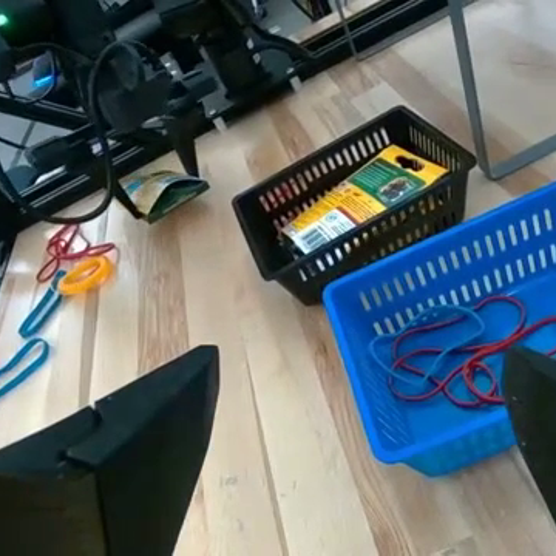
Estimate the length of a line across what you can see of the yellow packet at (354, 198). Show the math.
Actual span ≈ 11.7 cm
Edge pixels: (289, 237), (422, 158)
Span in the image = sqrt((422 - 289)^2 + (237 - 158)^2) = 155 px
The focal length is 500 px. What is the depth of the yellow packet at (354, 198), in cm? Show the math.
Depth = focal length * actual span / span in the image = 500 * 11.7 / 155 = 37.7 cm
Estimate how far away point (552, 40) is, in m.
0.478
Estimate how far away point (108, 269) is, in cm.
49.9
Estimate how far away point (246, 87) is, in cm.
61.8
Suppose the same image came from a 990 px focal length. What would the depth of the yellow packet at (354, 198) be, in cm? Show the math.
Depth = focal length * actual span / span in the image = 990 * 11.7 / 155 = 74.7 cm
